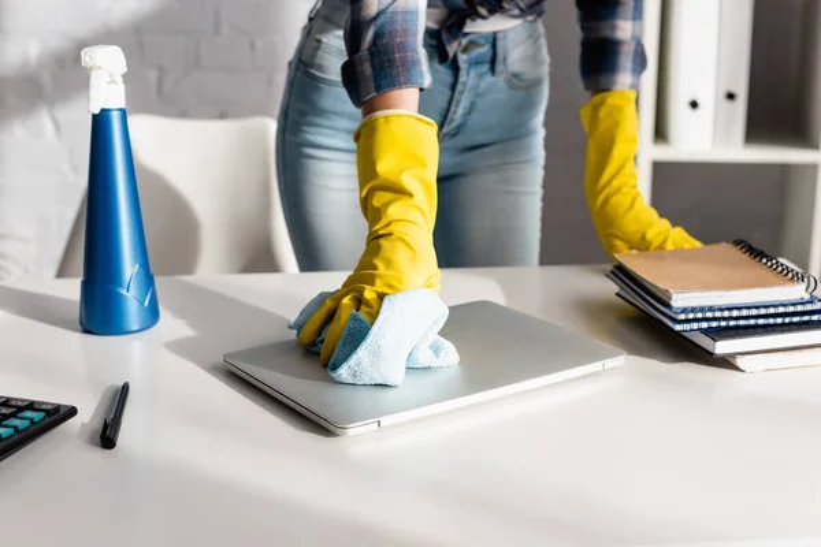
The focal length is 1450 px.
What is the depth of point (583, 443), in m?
1.191
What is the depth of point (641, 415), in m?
1.246
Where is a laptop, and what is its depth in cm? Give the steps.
Location: (430, 391)
Edge pixels: (230, 369), (619, 350)
Apparent span = √((619 - 230)² + (369 - 350)²) = 389 px
Real span ≈ 34.9 cm
Depth = focal length × real span / apparent span = 1450 × 34.9 / 389 = 130.1 cm
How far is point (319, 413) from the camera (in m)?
1.205
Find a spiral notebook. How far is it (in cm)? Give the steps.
Location: (717, 276)
Edge pixels: (617, 263), (816, 283)
Apparent span = √((816 - 617)² + (283 - 263)²) = 200 px
Real span ≈ 19.8 cm
Depth = focal length × real span / apparent span = 1450 × 19.8 / 200 = 143.6 cm
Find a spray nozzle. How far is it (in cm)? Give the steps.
Location: (106, 77)
Edge pixels: (101, 45), (108, 107)
Apparent span = √((108 - 101)² + (107 - 45)²) = 62 px
Real span ≈ 5.9 cm
Depth = focal length × real span / apparent span = 1450 × 5.9 / 62 = 138.0 cm
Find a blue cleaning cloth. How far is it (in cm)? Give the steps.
Location: (387, 339)
Edge pixels: (308, 349), (441, 328)
Apparent span = √((441 - 308)² + (349 - 328)²) = 135 px
Real span ≈ 11.9 cm
Depth = focal length × real span / apparent span = 1450 × 11.9 / 135 = 127.8 cm
